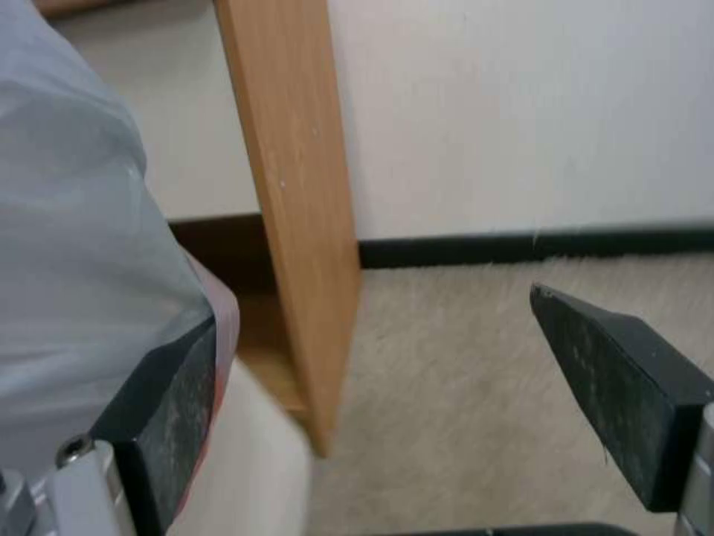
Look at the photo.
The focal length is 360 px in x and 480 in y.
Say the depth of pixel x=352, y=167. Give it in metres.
Pixel x=352, y=167 sits about 0.737 metres away.
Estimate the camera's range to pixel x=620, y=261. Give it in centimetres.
Maybe 71.6 centimetres.
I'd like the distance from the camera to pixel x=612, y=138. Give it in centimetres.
It's 66.1 centimetres away.
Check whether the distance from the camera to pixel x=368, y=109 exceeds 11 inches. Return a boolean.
True
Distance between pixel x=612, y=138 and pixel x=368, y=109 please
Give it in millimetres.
About 453 millimetres, straight-line.
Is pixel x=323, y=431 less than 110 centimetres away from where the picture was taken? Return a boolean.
True
